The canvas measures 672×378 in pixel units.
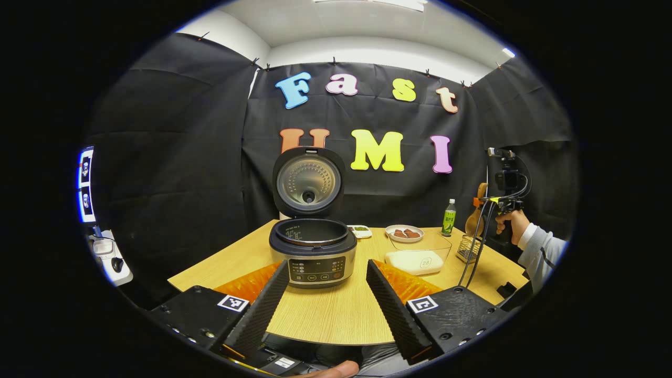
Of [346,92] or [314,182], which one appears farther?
[346,92]

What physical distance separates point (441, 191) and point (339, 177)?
33.87 inches

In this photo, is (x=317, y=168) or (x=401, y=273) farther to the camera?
(x=317, y=168)

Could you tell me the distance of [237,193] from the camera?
37.48 inches

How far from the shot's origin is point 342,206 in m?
1.032

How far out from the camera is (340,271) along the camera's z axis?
34.5cm

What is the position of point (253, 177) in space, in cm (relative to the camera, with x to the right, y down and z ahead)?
(-53.1, -10.1, 98.9)

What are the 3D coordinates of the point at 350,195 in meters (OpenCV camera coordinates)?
(0.090, 0.032, 1.026)

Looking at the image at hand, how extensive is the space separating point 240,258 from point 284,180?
13.18 inches

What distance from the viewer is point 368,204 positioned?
103.1 centimetres

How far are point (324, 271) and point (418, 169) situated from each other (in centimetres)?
94.3

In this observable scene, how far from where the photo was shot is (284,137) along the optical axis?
0.985 meters

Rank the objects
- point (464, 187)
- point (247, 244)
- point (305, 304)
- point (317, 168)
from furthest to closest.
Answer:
1. point (464, 187)
2. point (247, 244)
3. point (317, 168)
4. point (305, 304)

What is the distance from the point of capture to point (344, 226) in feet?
1.506

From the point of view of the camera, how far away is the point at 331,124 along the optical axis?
1.003 m

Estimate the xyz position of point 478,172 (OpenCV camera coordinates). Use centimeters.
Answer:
(107.1, -15.7, 90.2)

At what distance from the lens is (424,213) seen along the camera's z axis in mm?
1016

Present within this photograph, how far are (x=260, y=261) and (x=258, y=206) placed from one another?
63.3cm

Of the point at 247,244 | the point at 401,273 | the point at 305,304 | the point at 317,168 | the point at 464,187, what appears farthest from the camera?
the point at 464,187

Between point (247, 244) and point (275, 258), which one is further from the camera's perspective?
point (247, 244)

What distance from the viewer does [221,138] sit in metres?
0.804

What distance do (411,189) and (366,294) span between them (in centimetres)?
84.7

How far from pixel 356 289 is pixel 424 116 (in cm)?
122.3
